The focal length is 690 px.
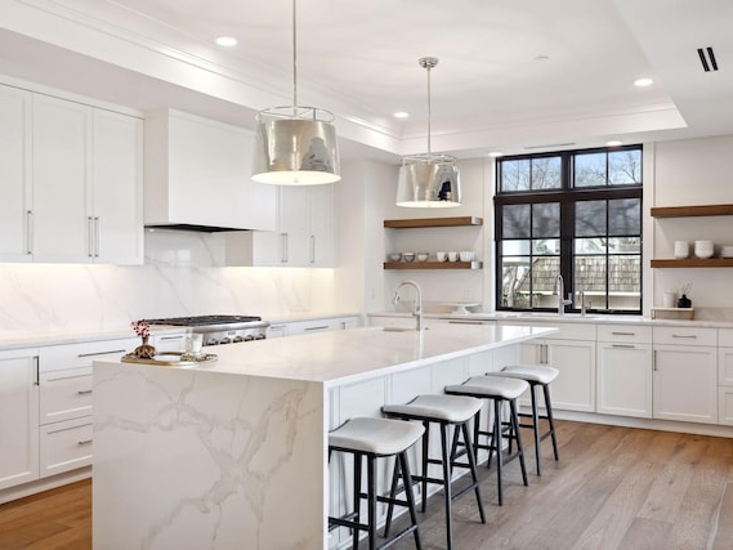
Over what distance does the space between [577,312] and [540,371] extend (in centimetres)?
221

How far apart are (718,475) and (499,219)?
3.28 m

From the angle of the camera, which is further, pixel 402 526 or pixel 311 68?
pixel 311 68

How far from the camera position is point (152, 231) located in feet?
17.4

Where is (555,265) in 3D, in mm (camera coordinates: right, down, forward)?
(1815, -86, 6639)

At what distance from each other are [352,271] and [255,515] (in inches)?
176

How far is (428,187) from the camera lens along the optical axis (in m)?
4.11

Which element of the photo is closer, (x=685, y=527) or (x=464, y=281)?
(x=685, y=527)

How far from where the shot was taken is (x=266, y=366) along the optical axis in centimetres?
275

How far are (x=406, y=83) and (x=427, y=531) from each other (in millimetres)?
3203

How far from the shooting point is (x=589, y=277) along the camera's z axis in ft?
21.2

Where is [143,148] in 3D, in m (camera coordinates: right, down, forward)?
(-1.56, -0.88, 4.88)

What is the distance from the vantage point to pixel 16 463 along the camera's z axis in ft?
12.7

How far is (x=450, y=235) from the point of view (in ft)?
23.4

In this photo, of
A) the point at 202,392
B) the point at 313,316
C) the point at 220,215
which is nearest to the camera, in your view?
the point at 202,392

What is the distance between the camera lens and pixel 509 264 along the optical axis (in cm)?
689

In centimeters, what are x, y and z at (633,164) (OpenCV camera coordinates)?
(241, -100, 624)

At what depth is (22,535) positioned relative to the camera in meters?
3.38

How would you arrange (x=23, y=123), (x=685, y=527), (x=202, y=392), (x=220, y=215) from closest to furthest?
(x=202, y=392)
(x=685, y=527)
(x=23, y=123)
(x=220, y=215)

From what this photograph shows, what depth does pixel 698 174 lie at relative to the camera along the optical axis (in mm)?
5845

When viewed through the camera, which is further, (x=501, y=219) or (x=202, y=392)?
(x=501, y=219)

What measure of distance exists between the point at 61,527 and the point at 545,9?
3694 mm

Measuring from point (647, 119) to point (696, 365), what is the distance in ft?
6.50
